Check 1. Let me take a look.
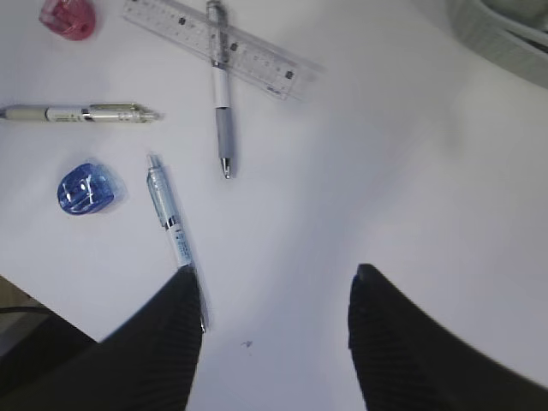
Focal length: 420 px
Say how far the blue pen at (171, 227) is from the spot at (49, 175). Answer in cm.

12.3

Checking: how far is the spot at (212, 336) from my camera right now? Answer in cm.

34.3

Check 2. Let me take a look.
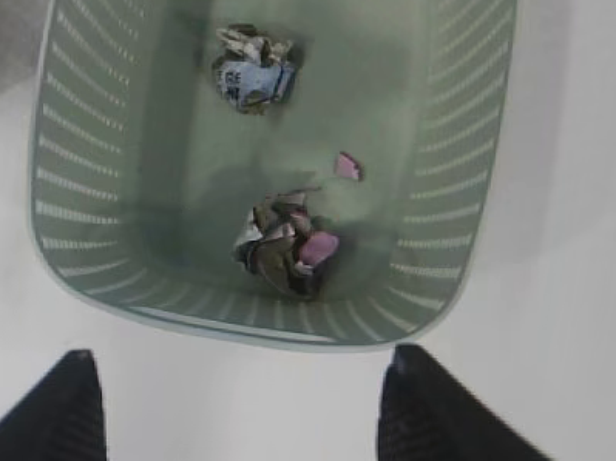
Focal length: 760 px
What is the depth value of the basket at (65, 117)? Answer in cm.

27.4

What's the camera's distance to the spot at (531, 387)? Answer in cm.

33.7

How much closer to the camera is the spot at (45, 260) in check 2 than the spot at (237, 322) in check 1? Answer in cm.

9.9

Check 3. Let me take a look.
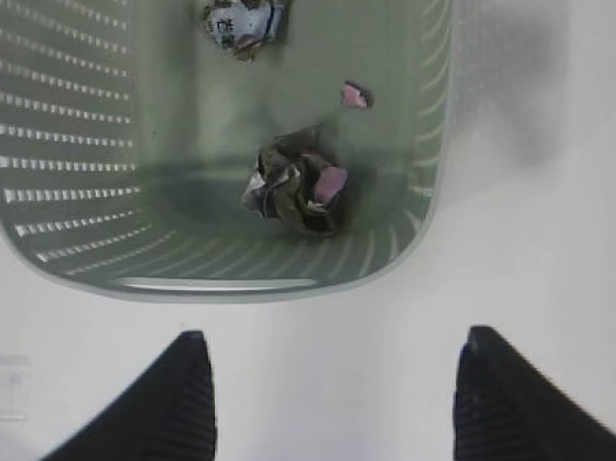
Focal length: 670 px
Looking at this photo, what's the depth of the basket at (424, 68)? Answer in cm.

27.8

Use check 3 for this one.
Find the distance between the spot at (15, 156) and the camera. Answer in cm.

23.7

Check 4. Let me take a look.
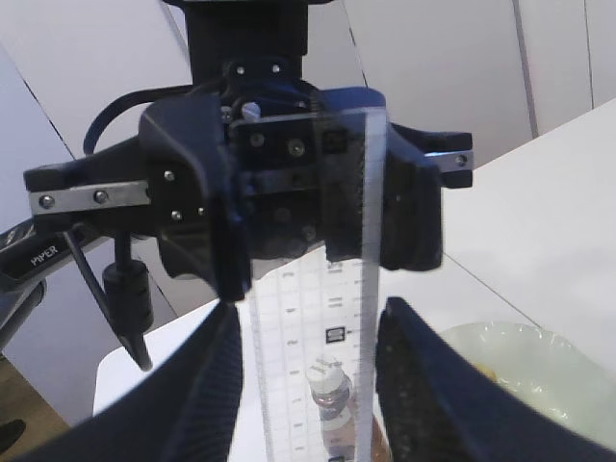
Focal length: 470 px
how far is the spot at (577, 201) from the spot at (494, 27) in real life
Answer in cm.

67.6

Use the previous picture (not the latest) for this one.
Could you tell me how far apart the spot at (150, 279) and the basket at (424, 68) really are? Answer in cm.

14.2

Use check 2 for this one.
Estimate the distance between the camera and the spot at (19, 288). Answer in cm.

33.1

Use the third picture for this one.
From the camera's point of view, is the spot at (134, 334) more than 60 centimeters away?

Nope.

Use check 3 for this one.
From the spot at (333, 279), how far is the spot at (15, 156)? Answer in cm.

11.8

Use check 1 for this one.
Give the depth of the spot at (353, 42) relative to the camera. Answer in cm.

32.0

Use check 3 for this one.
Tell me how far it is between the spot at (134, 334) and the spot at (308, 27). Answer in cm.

16.1

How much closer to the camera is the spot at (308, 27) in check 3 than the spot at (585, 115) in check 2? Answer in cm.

5.5

